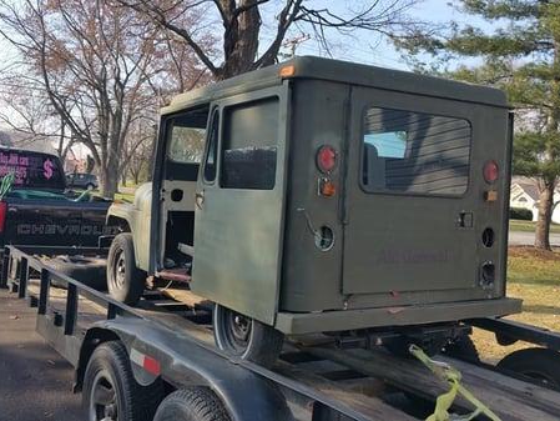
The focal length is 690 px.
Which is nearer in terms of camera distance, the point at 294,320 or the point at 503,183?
the point at 294,320

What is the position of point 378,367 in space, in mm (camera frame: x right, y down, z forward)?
(601, 960, 4209)

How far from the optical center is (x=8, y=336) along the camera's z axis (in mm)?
6655

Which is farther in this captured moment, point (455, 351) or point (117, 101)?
point (117, 101)

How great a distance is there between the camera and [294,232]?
3.59 metres

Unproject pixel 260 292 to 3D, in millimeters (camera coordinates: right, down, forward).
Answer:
(-108, 443, 3702)

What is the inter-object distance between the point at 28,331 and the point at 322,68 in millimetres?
4779

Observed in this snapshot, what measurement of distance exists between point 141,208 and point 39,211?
2.91m

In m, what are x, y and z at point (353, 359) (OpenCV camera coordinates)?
(0.47, 0.95, 4.41)

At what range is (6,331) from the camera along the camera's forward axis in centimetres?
683

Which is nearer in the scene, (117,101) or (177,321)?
(177,321)

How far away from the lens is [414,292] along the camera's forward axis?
13.1 feet

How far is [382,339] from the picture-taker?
411 cm

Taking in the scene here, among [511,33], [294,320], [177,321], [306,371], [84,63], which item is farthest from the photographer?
[84,63]

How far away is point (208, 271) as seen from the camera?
421 cm

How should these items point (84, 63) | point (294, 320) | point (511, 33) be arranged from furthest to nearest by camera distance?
1. point (84, 63)
2. point (511, 33)
3. point (294, 320)

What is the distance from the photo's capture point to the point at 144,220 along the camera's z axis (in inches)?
216

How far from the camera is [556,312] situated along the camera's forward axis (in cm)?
1020

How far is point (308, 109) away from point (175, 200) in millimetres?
2147

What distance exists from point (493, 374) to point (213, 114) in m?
2.41

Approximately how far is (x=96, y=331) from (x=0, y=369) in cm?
189

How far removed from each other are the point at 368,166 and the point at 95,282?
149 inches

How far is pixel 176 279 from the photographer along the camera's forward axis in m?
5.05
